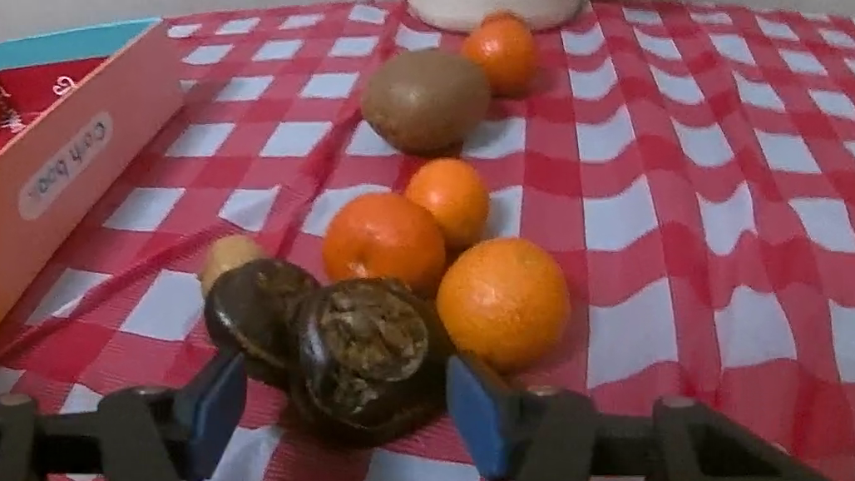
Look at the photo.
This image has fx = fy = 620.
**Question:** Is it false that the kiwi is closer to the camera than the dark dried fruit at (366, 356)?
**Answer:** yes

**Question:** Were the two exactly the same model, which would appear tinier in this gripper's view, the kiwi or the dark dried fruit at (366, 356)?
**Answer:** the kiwi

